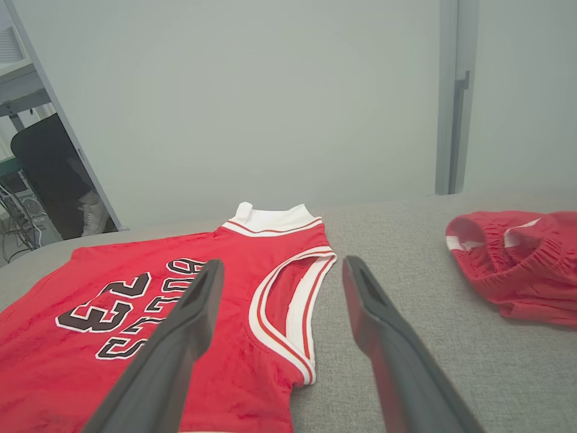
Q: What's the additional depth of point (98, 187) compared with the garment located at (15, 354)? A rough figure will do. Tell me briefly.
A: Approximately 23 in.
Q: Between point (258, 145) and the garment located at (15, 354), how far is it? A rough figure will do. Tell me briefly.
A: About 24 in apart.
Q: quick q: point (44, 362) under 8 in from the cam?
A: No
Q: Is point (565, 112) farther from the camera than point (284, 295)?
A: Yes
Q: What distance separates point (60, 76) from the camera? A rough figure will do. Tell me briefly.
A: 29 in from the camera.
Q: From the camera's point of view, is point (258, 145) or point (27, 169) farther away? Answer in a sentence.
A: It would be point (27, 169).
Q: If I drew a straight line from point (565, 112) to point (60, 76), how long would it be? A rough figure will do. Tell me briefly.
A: 46 in
